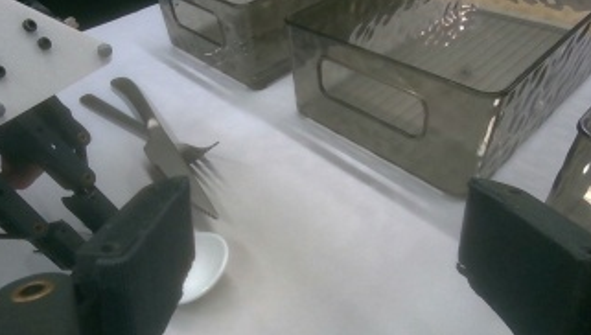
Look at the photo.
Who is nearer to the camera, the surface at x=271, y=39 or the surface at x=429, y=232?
surface at x=429, y=232
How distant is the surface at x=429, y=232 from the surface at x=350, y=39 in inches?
7.0
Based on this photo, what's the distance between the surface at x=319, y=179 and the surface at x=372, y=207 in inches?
1.6
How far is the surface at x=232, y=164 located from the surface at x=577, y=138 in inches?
7.9
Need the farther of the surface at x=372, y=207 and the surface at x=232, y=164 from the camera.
surface at x=232, y=164
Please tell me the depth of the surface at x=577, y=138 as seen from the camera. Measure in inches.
6.7
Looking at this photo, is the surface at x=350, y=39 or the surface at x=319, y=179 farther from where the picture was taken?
surface at x=350, y=39
